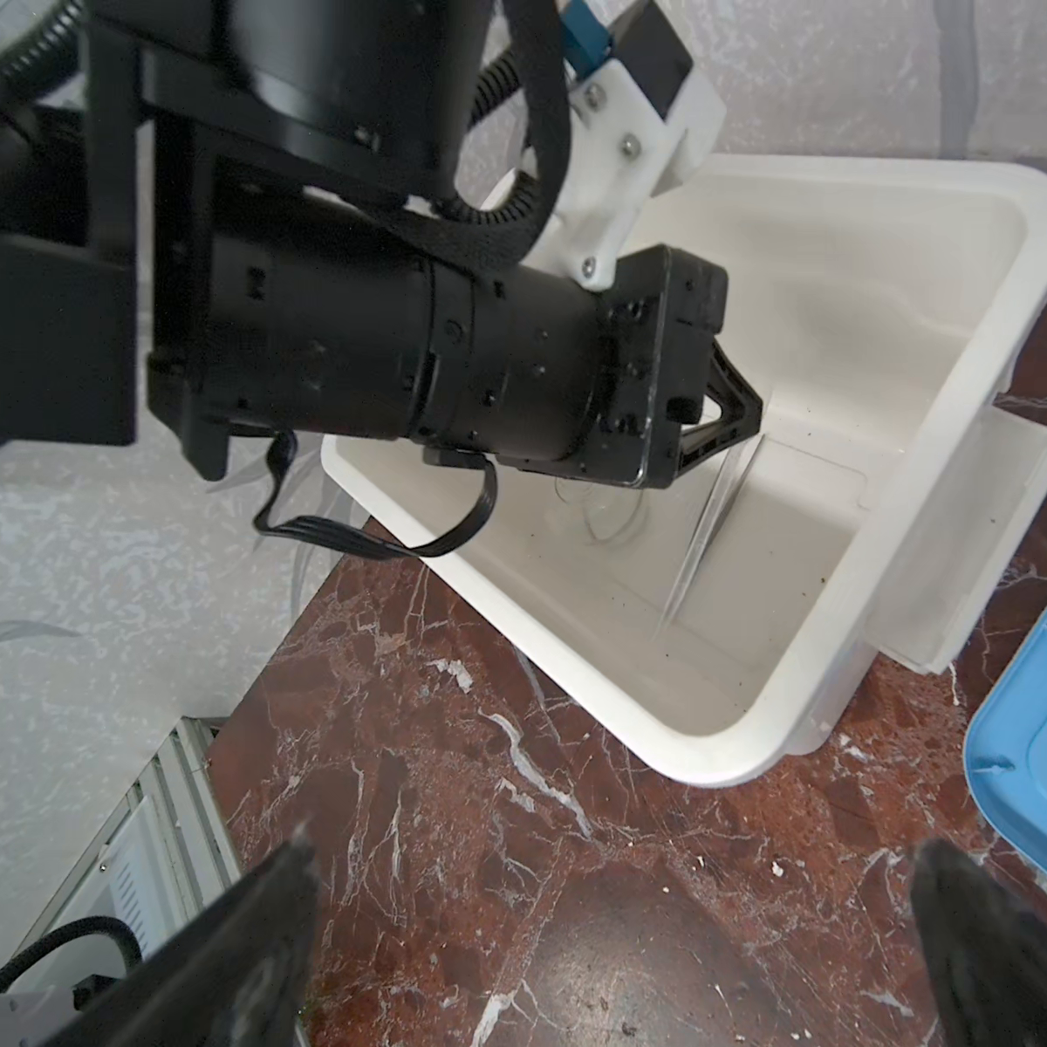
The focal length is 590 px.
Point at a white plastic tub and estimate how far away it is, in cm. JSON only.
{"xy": [893, 263], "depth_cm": 25.6}
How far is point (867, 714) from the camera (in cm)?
32.2
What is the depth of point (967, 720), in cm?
29.9
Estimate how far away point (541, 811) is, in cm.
39.0
